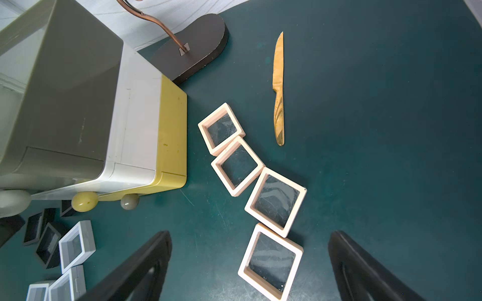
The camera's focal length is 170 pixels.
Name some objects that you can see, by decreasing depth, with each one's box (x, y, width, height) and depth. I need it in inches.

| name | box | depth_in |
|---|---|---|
| black lamp | [117, 0, 112, 85] | 15.7 |
| black square frame | [60, 200, 17, 17] | 15.4 |
| black square frame | [35, 222, 33, 47] | 14.9 |
| white square frame | [58, 220, 38, 54] | 14.3 |
| white square frame | [48, 265, 38, 36] | 13.3 |
| gold knife | [273, 32, 11, 114] | 13.1 |
| white square frame | [198, 103, 47, 53] | 12.9 |
| white square frame | [211, 136, 54, 61] | 11.7 |

